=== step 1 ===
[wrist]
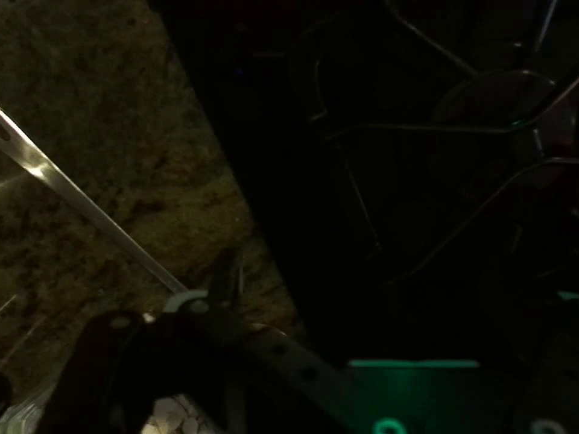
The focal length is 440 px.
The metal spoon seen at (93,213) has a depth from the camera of 32.2cm.
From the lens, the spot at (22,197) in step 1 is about 31.7cm away.
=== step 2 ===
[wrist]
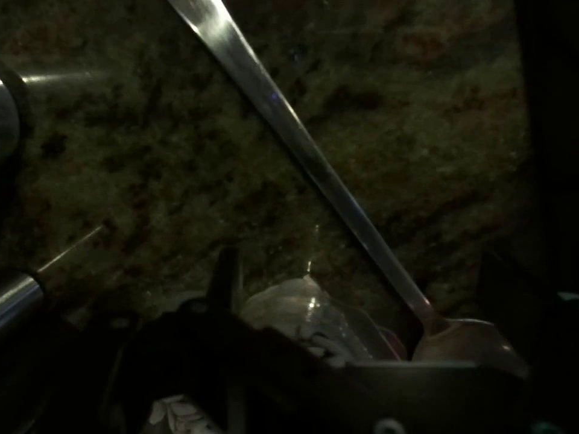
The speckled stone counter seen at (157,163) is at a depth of 21.4cm.
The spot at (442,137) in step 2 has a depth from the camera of 19.9cm.
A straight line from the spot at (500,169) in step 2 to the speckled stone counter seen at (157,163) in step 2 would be 15.9cm long.
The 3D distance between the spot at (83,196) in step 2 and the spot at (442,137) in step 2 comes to 17.7cm.
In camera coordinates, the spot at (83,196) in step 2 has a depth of 22.3cm.
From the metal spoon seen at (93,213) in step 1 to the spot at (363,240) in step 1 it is 19.7cm.
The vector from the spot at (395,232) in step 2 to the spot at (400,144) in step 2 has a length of 4.3cm.
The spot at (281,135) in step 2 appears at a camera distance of 20.4cm.
